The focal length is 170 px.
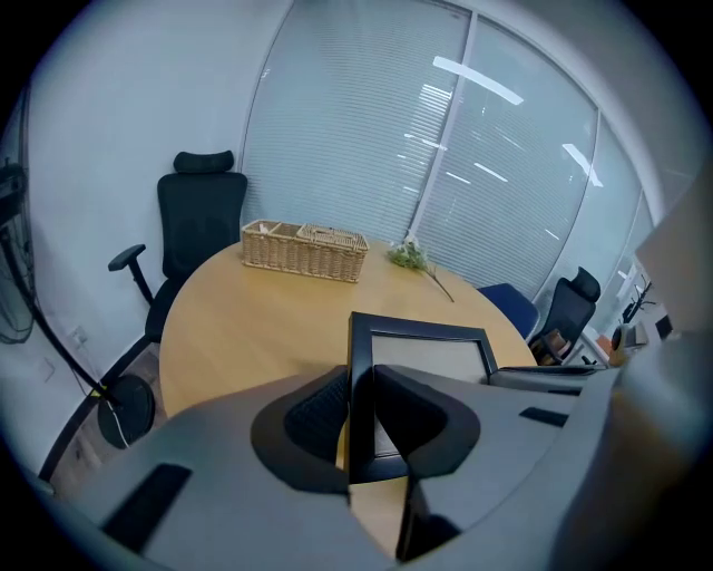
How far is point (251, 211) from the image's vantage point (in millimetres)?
866

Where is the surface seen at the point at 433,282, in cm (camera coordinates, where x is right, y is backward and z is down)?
(28.0, -58.3, -0.8)

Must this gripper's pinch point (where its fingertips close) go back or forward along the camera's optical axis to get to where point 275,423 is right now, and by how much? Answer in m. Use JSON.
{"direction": "back", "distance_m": 0.066}

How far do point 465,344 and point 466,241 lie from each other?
2.914ft

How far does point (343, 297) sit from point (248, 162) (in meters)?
0.993

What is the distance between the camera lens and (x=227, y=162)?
0.648m

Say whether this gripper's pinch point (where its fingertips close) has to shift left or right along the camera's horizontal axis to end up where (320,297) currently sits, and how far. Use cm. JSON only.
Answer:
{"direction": "left", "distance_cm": 8.5}

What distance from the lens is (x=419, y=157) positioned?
659mm

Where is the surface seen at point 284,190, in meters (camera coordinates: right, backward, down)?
(-0.392, -0.797, -0.512)

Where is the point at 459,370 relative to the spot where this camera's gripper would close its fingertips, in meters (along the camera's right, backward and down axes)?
(0.081, -0.013, 0.021)

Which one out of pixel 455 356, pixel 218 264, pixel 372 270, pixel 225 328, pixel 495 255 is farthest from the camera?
pixel 495 255

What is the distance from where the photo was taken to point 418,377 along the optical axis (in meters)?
0.081

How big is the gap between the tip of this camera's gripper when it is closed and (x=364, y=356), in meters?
0.005

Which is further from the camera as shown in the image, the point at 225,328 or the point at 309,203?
the point at 309,203

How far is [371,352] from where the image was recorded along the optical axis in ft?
0.376

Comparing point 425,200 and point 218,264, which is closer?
point 218,264

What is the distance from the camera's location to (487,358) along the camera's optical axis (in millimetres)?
131

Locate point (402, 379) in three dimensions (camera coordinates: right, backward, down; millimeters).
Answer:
(24, -80, 50)

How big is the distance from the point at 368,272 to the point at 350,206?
48.2 centimetres

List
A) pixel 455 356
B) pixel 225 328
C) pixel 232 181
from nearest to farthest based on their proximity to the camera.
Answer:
pixel 455 356 < pixel 225 328 < pixel 232 181

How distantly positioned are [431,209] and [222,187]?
1088mm

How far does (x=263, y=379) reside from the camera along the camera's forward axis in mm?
174

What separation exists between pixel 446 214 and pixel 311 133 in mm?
793

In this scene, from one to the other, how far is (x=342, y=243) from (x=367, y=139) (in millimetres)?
654

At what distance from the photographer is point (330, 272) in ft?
1.325

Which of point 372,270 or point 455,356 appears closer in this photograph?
point 455,356

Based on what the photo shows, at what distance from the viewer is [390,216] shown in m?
0.817
